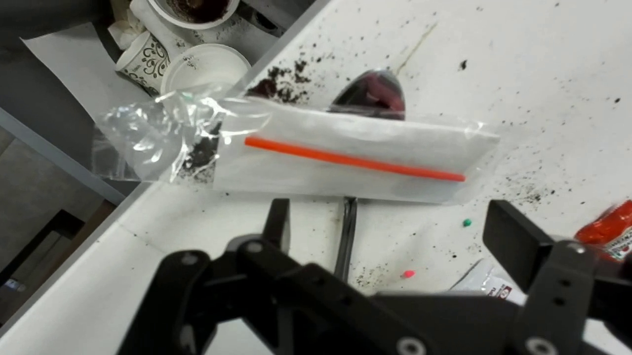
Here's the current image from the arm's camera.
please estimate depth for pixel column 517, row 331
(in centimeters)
7.3 cm
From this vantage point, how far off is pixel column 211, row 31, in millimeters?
616 mm
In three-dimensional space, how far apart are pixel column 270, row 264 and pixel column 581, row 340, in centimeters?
7.4 cm
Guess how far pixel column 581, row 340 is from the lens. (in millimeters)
71 mm
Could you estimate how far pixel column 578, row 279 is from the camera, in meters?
0.092 m
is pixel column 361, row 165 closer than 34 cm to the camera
yes
